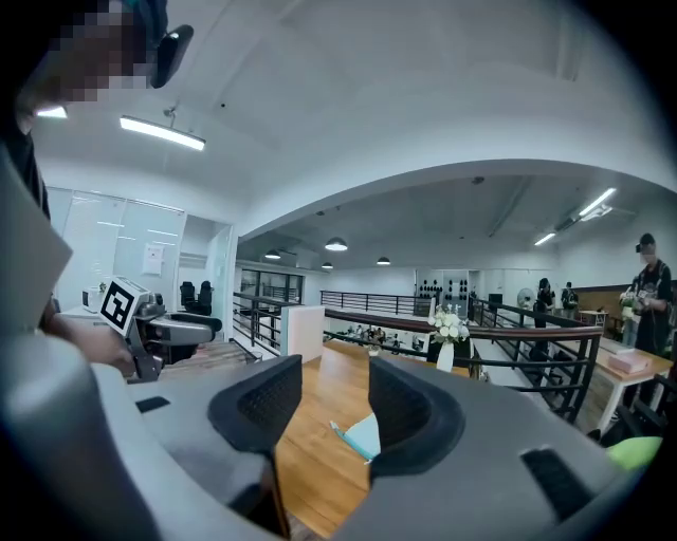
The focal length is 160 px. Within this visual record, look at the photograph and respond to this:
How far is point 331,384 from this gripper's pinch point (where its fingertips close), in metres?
0.713

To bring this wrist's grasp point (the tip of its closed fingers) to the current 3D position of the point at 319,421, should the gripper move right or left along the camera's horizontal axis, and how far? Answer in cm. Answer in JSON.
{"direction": "left", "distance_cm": 5.6}

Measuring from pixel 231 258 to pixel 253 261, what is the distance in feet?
7.213

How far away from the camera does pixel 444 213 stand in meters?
3.503

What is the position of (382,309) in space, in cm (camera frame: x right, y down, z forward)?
(173.2, 127.0, 615.1)

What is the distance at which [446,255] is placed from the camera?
4.728 meters

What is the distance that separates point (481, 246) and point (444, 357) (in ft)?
18.080

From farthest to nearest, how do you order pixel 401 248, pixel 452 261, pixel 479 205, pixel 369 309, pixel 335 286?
pixel 335 286
pixel 369 309
pixel 401 248
pixel 452 261
pixel 479 205

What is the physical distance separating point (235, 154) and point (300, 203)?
2.049 metres

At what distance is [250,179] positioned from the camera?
2.811 metres

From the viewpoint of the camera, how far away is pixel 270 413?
0.061 m

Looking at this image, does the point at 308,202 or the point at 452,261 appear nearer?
the point at 308,202

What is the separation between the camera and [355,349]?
3.627 feet

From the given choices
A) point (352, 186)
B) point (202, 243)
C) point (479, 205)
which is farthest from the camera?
point (202, 243)

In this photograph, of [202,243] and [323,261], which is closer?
[202,243]

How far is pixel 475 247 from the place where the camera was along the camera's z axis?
4.202m

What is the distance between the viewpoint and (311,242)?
19.757 feet

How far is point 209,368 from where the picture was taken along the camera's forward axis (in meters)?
1.638

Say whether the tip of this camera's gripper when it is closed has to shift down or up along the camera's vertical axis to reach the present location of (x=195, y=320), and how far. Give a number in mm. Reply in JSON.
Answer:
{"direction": "down", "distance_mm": 27}

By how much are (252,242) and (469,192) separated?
5879 millimetres

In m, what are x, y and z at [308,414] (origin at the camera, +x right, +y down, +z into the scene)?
(-0.107, 0.485, 0.455)

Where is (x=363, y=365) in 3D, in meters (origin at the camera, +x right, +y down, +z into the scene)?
(0.144, 0.516, 0.863)

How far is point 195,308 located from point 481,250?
827.5 centimetres

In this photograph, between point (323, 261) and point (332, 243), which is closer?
point (332, 243)

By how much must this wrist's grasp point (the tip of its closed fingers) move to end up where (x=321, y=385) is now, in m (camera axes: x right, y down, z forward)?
(-0.073, 0.441, 0.541)

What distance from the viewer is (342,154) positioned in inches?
59.04

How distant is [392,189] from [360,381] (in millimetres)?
1504
